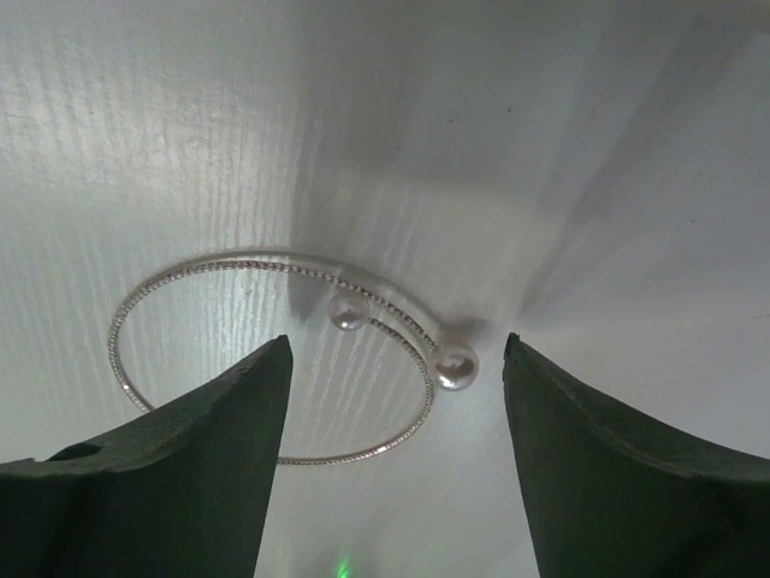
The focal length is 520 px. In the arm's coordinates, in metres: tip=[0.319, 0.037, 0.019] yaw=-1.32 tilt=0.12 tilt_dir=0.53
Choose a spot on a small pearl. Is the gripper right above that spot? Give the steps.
Small pearl: pixel (451, 360)
Spot straight below the gripper: (396, 331)
Gap right in the image ≈ 0.018 m
Gap up in the image ≈ -0.016 m
Image right, in the arm's axes = (cos(yaw), sin(yaw)) = (cos(-1.32), sin(-1.32)) = (0.248, -0.969)
Image up, in the arm's axes = (-sin(yaw), cos(yaw)) = (0.969, 0.248)
Move = gap right × image right + gap up × image up = 0.018 × (0.248, -0.969) + (-0.016) × (0.969, 0.248) = (-0.011, -0.021) m
Target = tip + move = (0.319, 0.037) + (-0.011, -0.021) = (0.308, 0.016) m
Distance to move = √((-0.011)² + (-0.021)²) = 0.024 m
Lined up (within 0.02 m)? 0.024 ≥ 0.02, so no
